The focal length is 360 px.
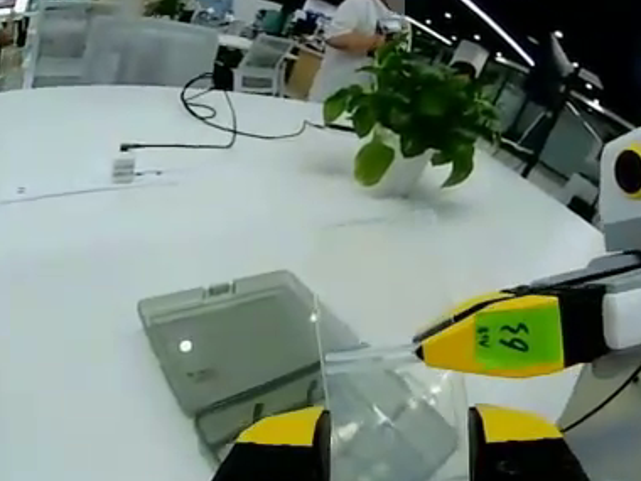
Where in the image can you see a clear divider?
(388, 416)

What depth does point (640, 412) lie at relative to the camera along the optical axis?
0.205 metres

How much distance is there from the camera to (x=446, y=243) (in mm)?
618

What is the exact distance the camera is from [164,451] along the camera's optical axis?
204 mm

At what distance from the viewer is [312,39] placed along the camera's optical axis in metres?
4.348

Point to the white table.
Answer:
(0, 289)

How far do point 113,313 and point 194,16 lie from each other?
3.749m

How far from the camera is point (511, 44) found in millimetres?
4385

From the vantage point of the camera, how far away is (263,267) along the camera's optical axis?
414 millimetres

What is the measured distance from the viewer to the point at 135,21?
83.5 cm

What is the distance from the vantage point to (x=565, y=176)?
474.2 cm

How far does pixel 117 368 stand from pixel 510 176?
5.501 feet

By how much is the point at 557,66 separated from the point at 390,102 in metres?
1.795

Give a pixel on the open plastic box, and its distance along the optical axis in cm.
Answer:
(228, 340), 27.9 cm

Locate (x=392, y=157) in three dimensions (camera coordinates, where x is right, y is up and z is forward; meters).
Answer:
(0.131, 0.156, 0.645)

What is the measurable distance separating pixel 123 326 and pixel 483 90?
693 mm

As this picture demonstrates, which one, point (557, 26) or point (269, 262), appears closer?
point (269, 262)

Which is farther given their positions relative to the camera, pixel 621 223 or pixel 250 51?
pixel 250 51

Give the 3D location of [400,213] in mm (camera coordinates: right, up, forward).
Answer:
(152, 52, 666)

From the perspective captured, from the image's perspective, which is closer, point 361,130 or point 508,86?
point 361,130
